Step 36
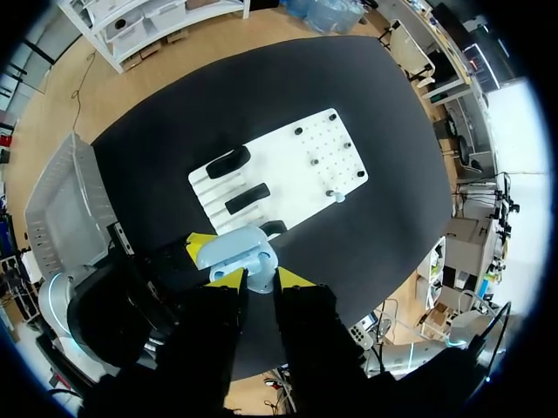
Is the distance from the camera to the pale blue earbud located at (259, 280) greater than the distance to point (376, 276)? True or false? False
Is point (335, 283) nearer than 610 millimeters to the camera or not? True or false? True
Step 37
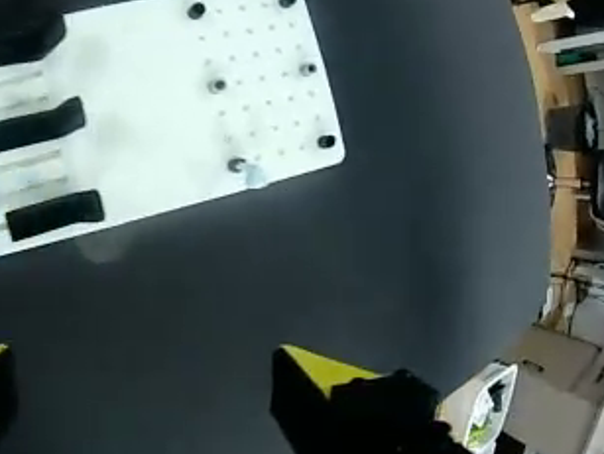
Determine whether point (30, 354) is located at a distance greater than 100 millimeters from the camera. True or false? True
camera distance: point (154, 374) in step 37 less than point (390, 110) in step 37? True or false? True
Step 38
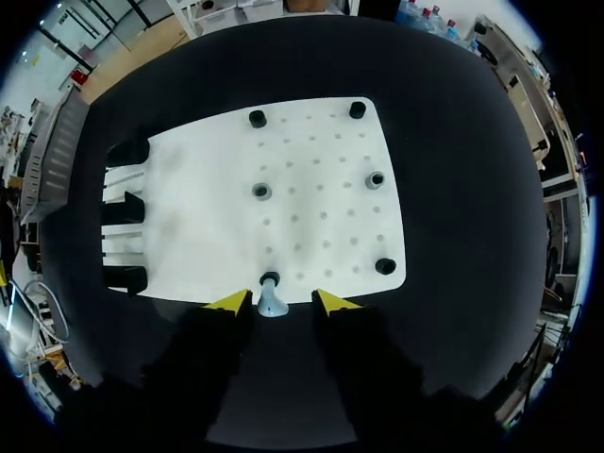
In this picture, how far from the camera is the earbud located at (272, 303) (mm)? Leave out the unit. 104
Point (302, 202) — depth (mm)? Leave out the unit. 138
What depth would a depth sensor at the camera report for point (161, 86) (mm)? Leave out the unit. 172
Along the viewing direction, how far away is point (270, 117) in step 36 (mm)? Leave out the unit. 297
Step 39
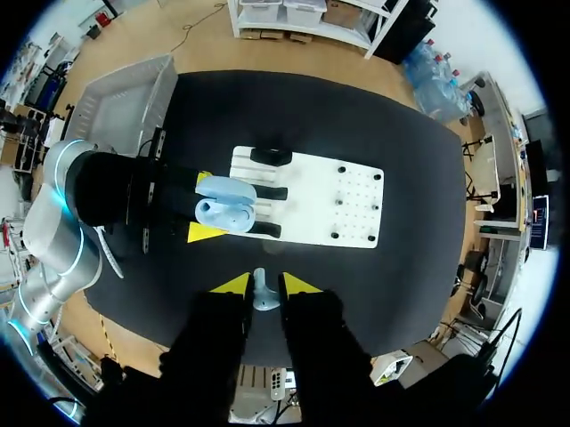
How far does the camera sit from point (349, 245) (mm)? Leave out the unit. 328
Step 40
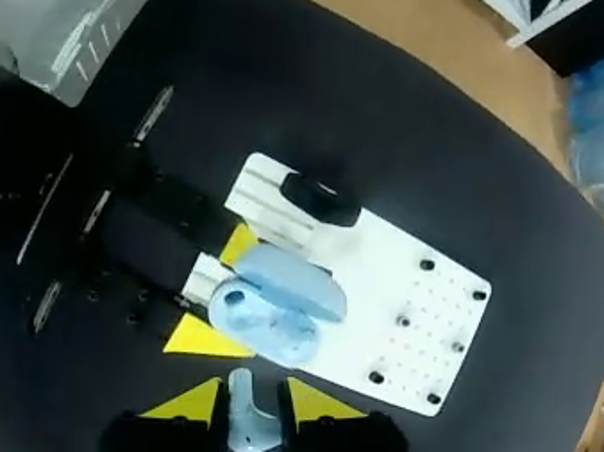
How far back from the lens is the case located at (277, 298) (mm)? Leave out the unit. 146
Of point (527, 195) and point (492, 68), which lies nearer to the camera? point (527, 195)
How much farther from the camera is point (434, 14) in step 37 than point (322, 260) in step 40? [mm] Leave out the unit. 66
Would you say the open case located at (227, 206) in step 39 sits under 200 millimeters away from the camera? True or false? True
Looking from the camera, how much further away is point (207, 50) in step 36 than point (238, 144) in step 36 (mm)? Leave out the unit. 644
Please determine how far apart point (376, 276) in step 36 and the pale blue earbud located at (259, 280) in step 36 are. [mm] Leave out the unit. 378
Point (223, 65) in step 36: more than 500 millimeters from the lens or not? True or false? False
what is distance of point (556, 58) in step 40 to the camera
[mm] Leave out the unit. 1388
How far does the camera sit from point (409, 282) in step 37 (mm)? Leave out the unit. 417
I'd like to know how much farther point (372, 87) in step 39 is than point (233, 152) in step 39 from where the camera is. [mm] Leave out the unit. 780
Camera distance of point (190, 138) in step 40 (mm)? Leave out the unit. 322
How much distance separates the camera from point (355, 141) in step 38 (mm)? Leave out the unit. 139
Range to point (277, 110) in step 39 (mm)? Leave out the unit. 332
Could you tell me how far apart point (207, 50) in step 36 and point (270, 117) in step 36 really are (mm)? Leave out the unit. 1241
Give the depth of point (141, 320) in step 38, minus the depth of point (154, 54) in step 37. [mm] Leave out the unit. -116
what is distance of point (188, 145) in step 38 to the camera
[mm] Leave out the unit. 150
